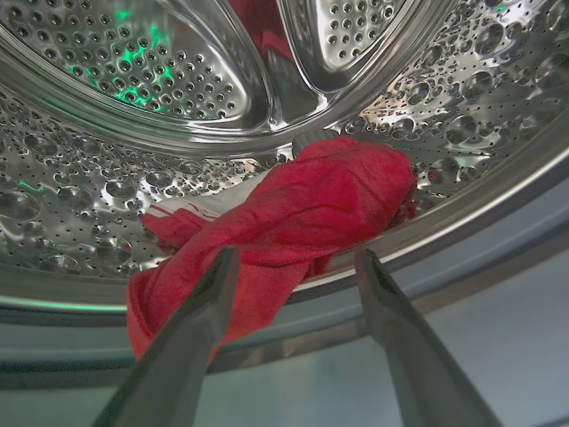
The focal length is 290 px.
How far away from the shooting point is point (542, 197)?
10.2cm

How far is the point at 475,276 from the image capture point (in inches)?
4.40

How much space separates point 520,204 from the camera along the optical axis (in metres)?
0.107

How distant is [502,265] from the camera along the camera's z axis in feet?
0.351

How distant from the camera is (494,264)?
109 millimetres

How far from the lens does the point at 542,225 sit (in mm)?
100

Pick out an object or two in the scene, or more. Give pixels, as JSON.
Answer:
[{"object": "steel drum", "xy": [101, 89]}]
